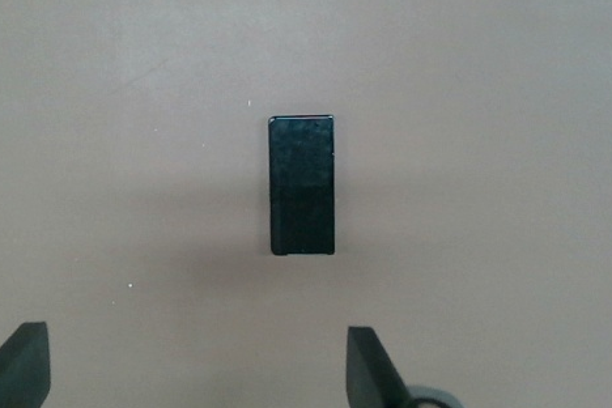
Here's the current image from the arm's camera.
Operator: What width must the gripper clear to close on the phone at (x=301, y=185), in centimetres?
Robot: 7.1 cm
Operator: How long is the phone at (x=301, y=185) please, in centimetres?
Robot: 15.5 cm
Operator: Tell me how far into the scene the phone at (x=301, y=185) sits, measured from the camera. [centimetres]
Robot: 56.1 cm
